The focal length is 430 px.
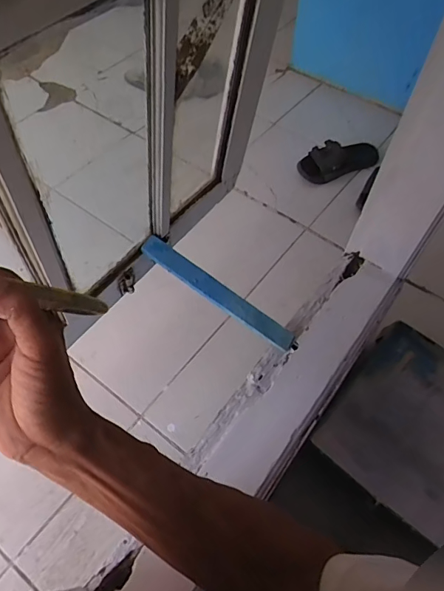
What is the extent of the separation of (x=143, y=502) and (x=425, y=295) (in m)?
0.947

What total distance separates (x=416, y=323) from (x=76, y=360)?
2.819ft

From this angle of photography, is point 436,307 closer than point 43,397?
No

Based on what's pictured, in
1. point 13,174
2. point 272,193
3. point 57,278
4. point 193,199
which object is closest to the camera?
point 13,174

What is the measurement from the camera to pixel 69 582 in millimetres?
732

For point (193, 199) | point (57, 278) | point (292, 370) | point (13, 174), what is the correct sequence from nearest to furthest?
point (13, 174) < point (57, 278) < point (292, 370) < point (193, 199)

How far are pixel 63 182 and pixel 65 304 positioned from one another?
3.424 feet

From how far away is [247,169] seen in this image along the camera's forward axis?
4.319 feet

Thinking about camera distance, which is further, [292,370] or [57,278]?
[292,370]

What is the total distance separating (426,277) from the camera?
1025mm

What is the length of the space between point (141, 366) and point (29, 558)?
411mm

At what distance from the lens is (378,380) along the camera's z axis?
888mm

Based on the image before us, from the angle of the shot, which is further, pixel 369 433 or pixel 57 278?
pixel 369 433

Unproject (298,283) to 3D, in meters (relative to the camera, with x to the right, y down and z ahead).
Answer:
(0.172, -0.028, 0.967)

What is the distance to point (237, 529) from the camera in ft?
1.044

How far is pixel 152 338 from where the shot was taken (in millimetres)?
977

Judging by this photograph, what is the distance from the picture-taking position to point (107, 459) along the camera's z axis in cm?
29.2

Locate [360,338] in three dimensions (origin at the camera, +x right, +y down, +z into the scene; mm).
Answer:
(216, 67, 664)

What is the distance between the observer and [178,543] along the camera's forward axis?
30.8 cm

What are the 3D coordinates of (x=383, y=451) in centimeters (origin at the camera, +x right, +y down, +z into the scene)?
(31.4, 30.3, 83.1)

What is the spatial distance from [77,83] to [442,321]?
1.414m

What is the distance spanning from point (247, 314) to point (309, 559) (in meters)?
0.361

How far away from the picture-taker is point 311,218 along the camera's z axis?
4.283ft
